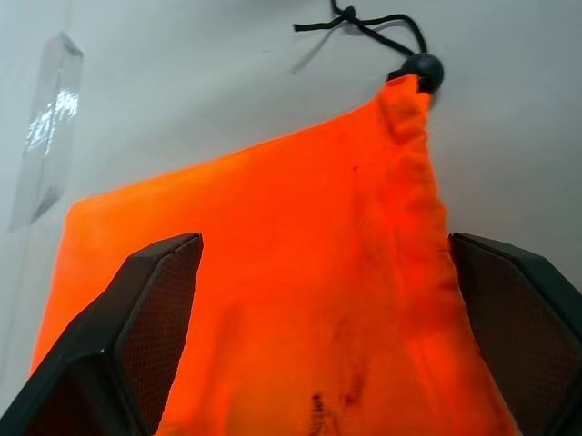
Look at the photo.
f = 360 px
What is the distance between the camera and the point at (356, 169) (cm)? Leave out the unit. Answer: 12.0
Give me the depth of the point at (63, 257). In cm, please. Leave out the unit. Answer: 20.1
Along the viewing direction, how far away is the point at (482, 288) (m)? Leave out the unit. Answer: 0.082
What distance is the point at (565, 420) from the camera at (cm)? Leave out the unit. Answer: 6.2
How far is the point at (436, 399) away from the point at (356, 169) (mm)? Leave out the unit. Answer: 71
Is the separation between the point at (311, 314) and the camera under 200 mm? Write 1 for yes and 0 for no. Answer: 1
